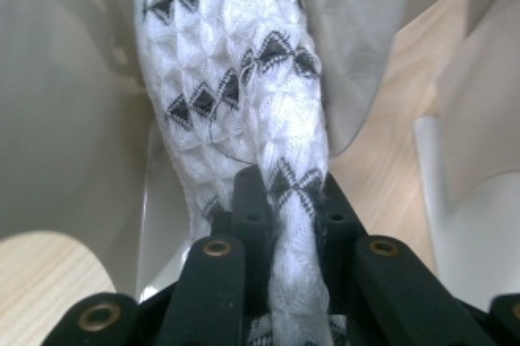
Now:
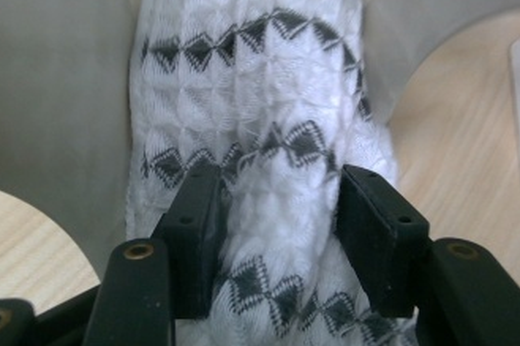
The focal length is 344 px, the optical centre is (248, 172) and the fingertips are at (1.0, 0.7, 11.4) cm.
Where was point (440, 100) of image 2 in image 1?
[358, 155]
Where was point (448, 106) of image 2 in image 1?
[364, 160]
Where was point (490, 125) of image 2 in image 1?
[393, 175]
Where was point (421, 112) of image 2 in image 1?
[345, 165]
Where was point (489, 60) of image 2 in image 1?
[394, 125]
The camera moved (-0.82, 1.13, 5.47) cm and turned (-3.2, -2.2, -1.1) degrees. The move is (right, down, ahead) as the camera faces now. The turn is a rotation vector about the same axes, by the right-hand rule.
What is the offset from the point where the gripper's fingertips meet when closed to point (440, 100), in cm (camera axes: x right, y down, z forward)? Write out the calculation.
In image 1: (358, 155)
Lens distortion: small
With the camera's turn undone = (358, 155) rotated by (3.2, 2.2, 1.1) degrees = (374, 138)
Disparity in x = 374 - 440 = -66 px
Pixels from centre = 374 - 248 = 126 px
Depth = (focal length · move right - pixels from centre · move ahead) / disparity = (344 · (-0.82) - 126 · 5.47) / (-66) = (-282.08 - 689.22) / (-66) = -971.3 / (-66) = 14.7 cm
Right of the camera = (x - centre x) · depth / focal length = (440 - 248) · 14.7 / 344 = 8.2 cm
Down from the camera = (y - centre y) · depth / focal length = (100 - 172) · 14.7 / 344 = -3.1 cm
From the fingertips = (right, down, depth) - fingertips = (8.2, -3.1, 14.7) - (1.0, 0.7, 11.4) = (7.2, -3.8, 3.3) cm
Between the fingers? no
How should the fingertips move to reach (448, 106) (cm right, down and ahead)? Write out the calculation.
In image 1: (364, 160)
Lens distortion: small
With the camera's turn undone = (364, 160) rotated by (3.2, 2.2, 1.1) degrees = (380, 143)
Disparity in x = 380 - 448 = -68 px
Pixels from centre = 380 - 248 = 132 px
Depth = (focal length · move right - pixels from centre · move ahead) / disparity = (344 · (-0.82) - 132 · 5.47) / (-68) = (-282.08 - 722.04) / (-68) = -1004.12 / (-68) = 14.8 cm
Right of the camera = (x - centre x) · depth / focal length = (448 - 248) · 14.8 / 344 = 8.6 cm
Down from the camera = (y - centre y) · depth / focal length = (106 - 172) · 14.8 / 344 = -2.8 cm
From the fingertips = (right, down, depth) - fingertips = (8.6, -2.8, 14.8) - (1.0, 0.7, 11.4) = (7.6, -3.5, 3.4) cm
Between the fingers? no
